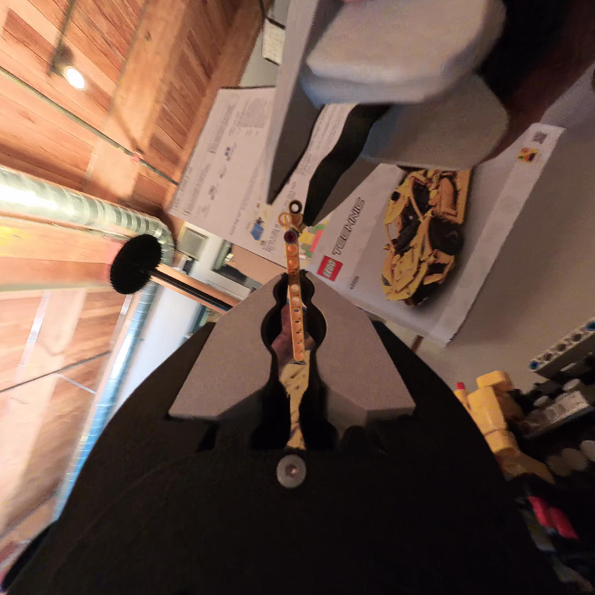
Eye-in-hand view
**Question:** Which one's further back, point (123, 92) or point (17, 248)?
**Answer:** point (123, 92)

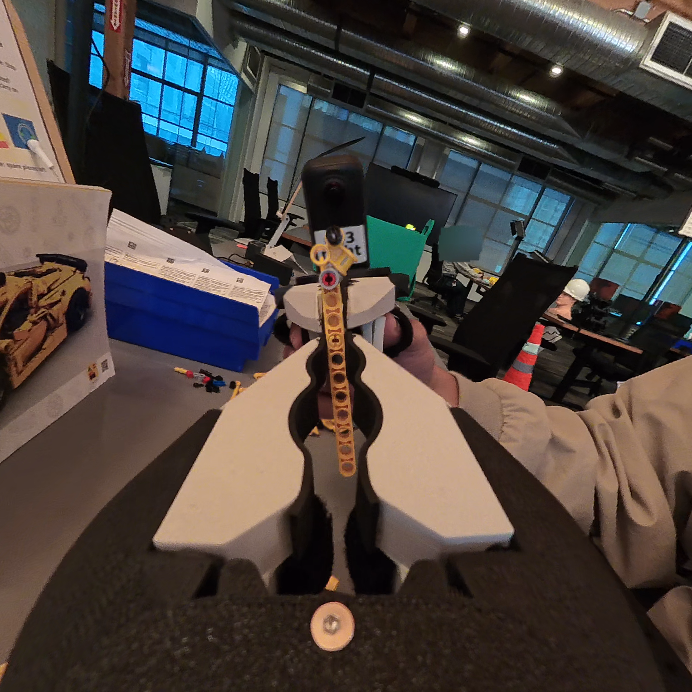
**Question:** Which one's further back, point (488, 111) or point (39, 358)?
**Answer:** point (488, 111)

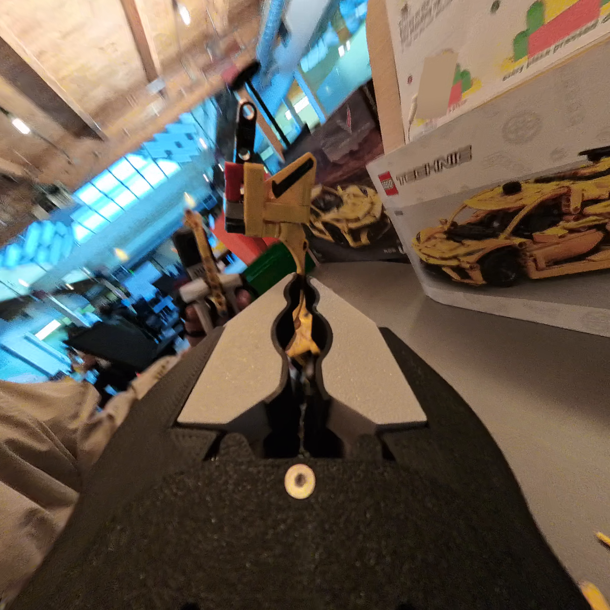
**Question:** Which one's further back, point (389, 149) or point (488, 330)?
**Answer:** point (389, 149)

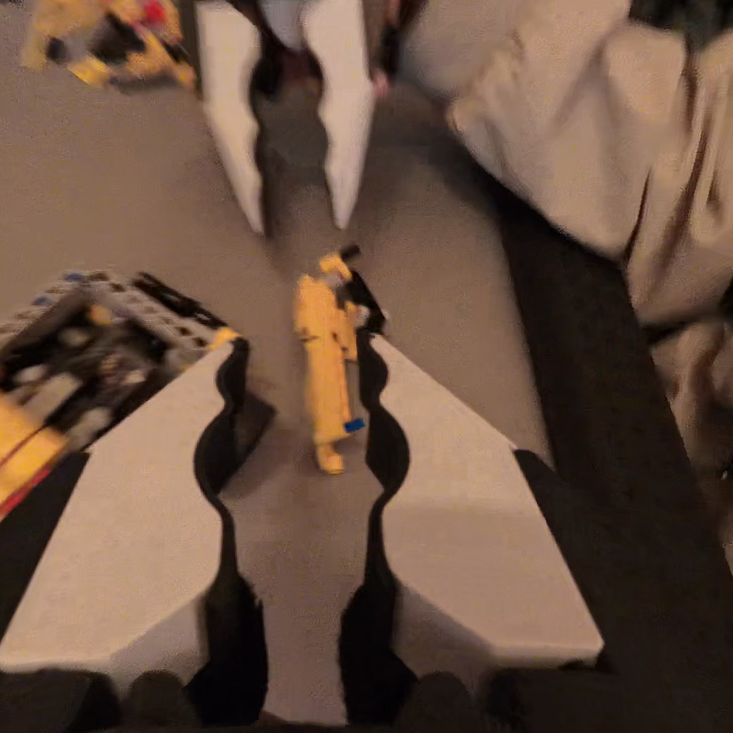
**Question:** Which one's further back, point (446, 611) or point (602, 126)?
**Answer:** point (602, 126)

